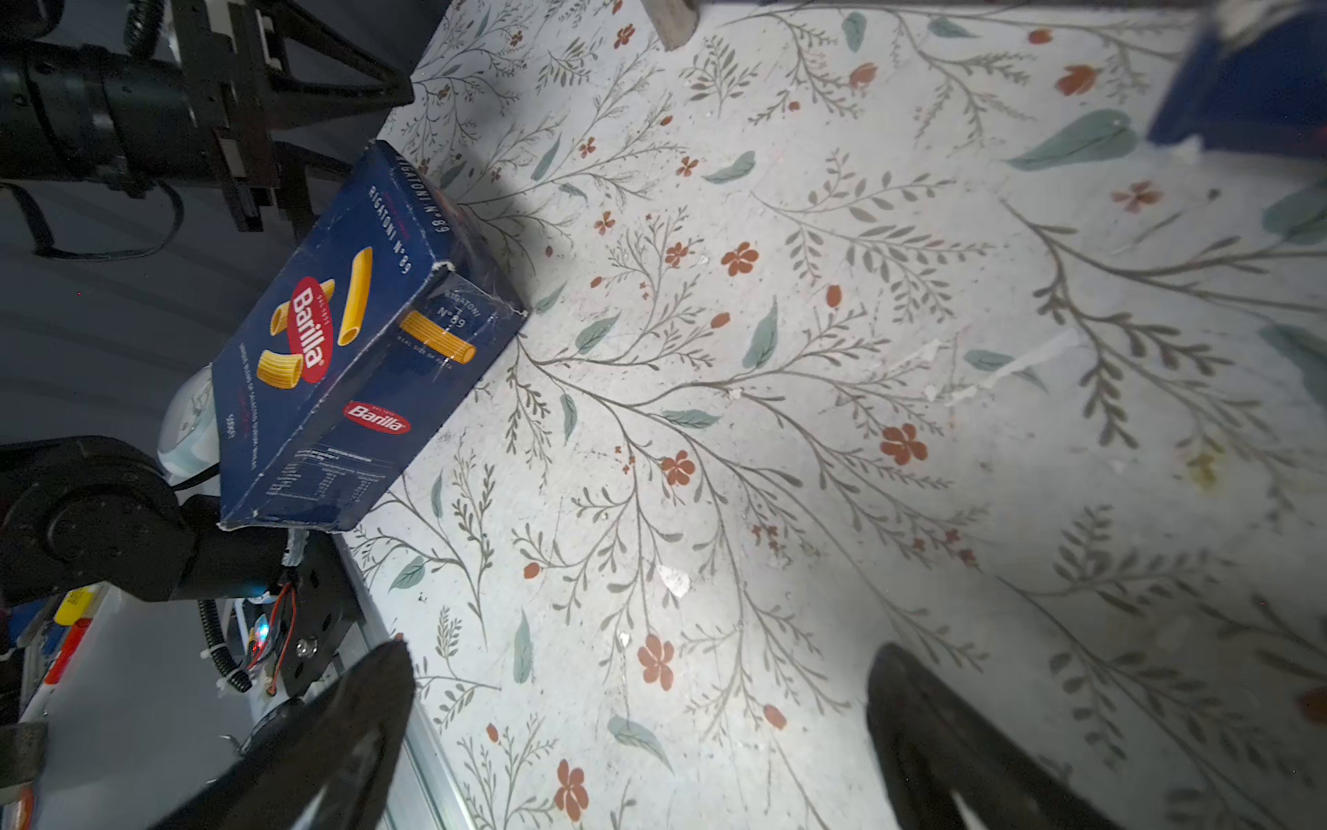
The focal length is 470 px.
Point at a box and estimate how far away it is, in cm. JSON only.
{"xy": [389, 312], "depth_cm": 23.1}
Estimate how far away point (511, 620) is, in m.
0.232
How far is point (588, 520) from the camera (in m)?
0.224
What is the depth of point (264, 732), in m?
0.290
